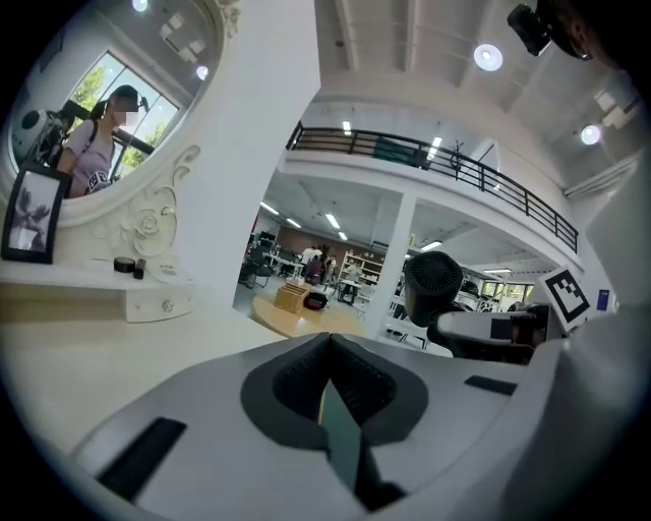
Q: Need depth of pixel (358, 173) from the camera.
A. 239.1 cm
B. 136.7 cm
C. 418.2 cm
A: A. 239.1 cm
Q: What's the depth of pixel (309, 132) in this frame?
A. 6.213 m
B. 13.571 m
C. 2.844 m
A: C. 2.844 m
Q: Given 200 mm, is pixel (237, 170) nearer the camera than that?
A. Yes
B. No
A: B. No
